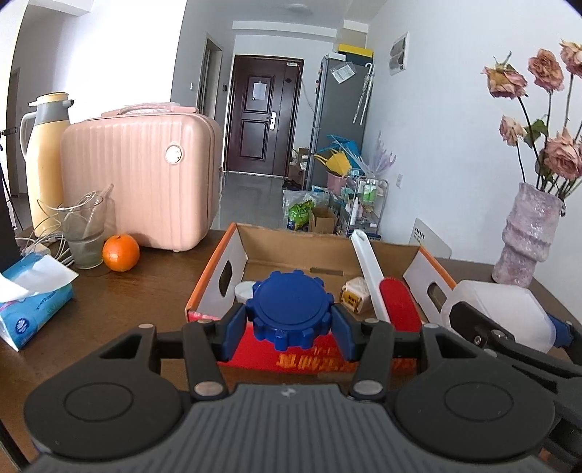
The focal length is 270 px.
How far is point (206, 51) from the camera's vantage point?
9.327 ft

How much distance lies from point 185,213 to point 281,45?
180.75 inches

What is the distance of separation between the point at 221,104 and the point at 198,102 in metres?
0.910

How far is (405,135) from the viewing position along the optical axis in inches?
66.38

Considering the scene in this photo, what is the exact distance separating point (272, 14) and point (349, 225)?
11.371 ft

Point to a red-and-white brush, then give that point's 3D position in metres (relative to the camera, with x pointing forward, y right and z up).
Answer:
(378, 280), at (0.352, 0.121, -0.051)

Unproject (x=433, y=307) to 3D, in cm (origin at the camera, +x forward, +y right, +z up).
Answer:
(35.9, 21.6, -9.8)

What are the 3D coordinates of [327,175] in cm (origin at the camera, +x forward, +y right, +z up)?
(285.3, 40.9, 71.8)

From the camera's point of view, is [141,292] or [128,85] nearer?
[141,292]

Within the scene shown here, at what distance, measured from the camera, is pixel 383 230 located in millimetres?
1970

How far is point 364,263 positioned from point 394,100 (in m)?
2.038

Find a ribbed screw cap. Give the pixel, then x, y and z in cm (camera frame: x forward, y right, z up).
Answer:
[290, 308], at (14.7, 0.1, -3.6)

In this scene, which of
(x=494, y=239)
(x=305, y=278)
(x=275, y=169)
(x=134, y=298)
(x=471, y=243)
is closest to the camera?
(x=305, y=278)

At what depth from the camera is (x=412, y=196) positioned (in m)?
1.545

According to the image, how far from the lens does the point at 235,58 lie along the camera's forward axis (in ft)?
12.486

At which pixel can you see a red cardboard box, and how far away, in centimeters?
(233,266), 38.0 centimeters

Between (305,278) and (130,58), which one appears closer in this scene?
(305,278)

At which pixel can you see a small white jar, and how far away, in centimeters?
(243, 290), 36.0 centimeters

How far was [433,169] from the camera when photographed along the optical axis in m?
1.309

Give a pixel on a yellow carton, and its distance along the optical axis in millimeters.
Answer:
[355,294], 361 millimeters

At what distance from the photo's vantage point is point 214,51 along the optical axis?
10.329 ft

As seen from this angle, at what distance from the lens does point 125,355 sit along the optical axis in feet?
0.251
